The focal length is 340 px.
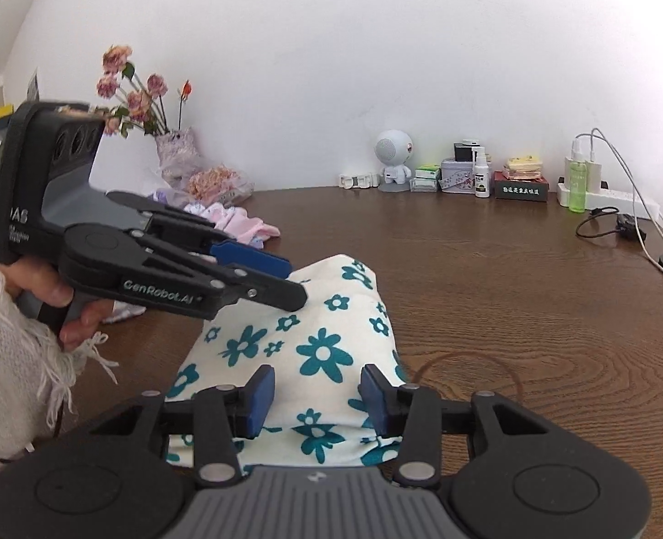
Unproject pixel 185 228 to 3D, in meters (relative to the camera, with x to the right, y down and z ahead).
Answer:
(-0.099, -0.029, 0.218)

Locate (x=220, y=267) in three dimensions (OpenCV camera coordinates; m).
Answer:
(-0.057, -0.002, 0.172)

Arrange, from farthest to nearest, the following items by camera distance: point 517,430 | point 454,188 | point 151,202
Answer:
point 454,188 → point 151,202 → point 517,430

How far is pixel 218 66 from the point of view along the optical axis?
0.835 m

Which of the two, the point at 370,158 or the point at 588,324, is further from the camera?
the point at 370,158

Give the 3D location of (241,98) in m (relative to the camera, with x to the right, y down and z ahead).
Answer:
(-0.246, -0.484, 0.854)

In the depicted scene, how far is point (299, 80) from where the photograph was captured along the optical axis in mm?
761

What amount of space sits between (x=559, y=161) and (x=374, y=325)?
652 millimetres

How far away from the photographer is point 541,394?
0.186 m

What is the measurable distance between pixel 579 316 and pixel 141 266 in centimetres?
33.1

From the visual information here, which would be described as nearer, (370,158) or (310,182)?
(370,158)

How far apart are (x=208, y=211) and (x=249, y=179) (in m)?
0.492

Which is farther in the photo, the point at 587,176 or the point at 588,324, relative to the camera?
the point at 587,176

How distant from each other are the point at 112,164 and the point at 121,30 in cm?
61.9

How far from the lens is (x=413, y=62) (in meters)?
0.626

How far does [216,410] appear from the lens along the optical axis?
0.254ft

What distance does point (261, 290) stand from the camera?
182mm

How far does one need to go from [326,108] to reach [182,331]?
2.132 ft

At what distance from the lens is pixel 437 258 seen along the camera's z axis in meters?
0.391

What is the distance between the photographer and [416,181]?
0.681m

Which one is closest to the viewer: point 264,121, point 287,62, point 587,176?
point 587,176

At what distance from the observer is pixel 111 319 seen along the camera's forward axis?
0.359 meters

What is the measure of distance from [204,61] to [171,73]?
16.3cm
